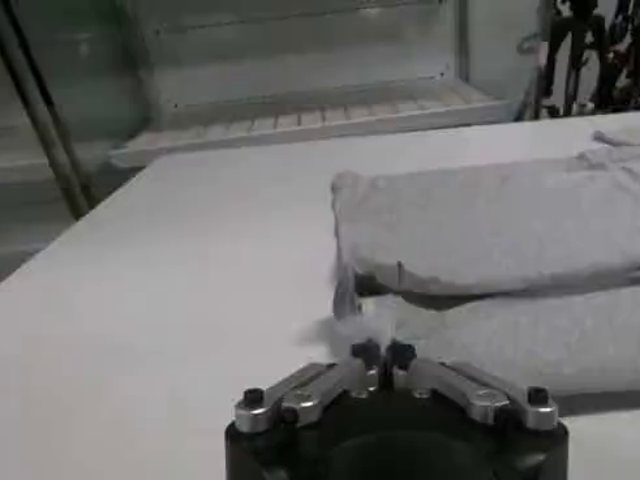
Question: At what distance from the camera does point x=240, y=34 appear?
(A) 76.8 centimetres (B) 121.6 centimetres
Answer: (B) 121.6 centimetres

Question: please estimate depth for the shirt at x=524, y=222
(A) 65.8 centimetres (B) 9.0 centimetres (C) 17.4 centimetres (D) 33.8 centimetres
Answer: (D) 33.8 centimetres

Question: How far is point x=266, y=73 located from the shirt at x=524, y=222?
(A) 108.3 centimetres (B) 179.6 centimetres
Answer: (A) 108.3 centimetres

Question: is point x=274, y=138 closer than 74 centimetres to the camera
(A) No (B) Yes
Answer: (A) No

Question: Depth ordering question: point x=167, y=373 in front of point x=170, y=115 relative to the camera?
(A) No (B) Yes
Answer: (B) Yes

